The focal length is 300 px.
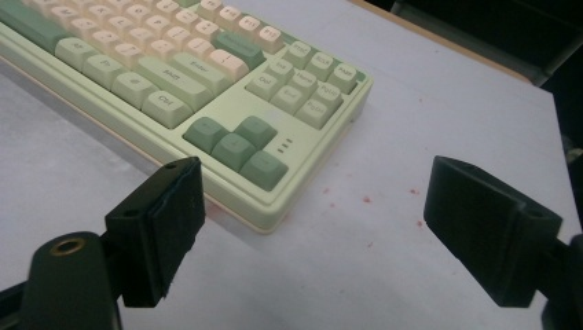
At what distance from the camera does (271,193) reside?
15.2 cm

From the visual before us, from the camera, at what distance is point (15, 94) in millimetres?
181

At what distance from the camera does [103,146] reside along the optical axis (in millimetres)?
171

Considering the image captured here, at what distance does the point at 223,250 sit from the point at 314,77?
0.415ft

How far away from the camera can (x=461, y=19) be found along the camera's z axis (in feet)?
4.620

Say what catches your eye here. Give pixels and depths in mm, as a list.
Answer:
- dark green arrow keys (237, 146): 156 mm

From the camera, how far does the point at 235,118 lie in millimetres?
178

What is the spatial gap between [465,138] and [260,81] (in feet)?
0.645

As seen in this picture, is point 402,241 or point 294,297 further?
point 402,241

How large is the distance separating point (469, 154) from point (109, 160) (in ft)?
0.889

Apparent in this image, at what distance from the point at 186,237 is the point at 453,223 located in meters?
0.077

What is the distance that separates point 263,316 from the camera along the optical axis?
5.26 inches

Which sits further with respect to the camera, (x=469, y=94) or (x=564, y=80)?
(x=564, y=80)

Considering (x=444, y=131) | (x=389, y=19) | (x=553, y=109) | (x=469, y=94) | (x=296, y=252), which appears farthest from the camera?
(x=389, y=19)

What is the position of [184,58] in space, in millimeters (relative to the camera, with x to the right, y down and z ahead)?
(-69, -69, 193)

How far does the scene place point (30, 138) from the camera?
0.536 ft

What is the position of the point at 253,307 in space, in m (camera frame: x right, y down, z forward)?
(-0.017, 0.065, 0.135)

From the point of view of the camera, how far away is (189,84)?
177 millimetres
